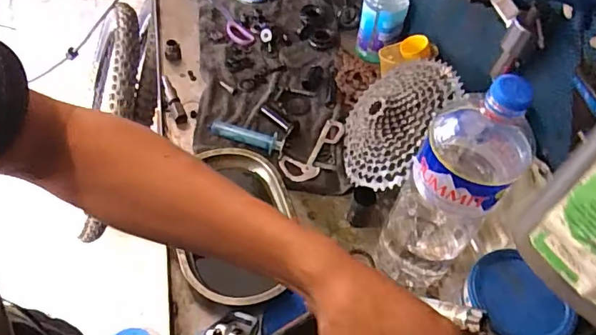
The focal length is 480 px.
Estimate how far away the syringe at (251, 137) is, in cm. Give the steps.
Endpoints: (210, 124), (283, 148)
Real size: about 11.4 cm
Apparent size = sqrt((283 - 210)^2 + (148 - 124)^2) = 77 px
Depth = focal length * real size / apparent size = 480 * 11.4 / 77 = 71.1 cm
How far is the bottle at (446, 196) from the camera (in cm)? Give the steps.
Endpoints: (528, 83), (381, 270)
Real size: about 24.5 cm
Apparent size = sqrt((528 - 381)^2 + (270 - 83)^2) = 238 px
Depth = focal length * real size / apparent size = 480 * 24.5 / 238 = 49.4 cm
